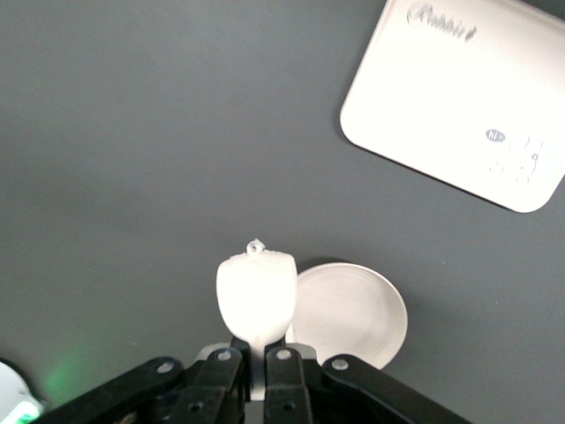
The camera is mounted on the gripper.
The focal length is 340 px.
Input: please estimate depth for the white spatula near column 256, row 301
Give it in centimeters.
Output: 13.4 cm
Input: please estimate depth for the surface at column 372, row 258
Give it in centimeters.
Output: 49.7 cm
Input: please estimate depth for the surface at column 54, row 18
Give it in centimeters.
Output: 42.8 cm
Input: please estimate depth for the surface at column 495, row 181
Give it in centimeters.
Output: 46.1 cm
